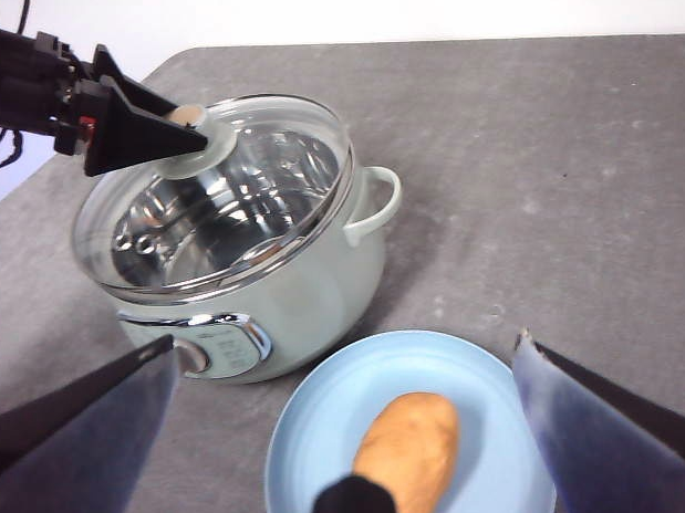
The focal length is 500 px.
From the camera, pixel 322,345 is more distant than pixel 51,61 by 7.9 centimetres.
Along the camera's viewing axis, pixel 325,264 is 37.5 centimetres out.
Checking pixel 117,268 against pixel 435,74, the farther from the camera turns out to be pixel 435,74.
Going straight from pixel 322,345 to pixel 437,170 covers 26.9 centimetres.
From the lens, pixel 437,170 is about 57.3 centimetres away.
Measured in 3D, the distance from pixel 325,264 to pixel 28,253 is 50.2 centimetres.
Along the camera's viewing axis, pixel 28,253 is 67.0 centimetres out.
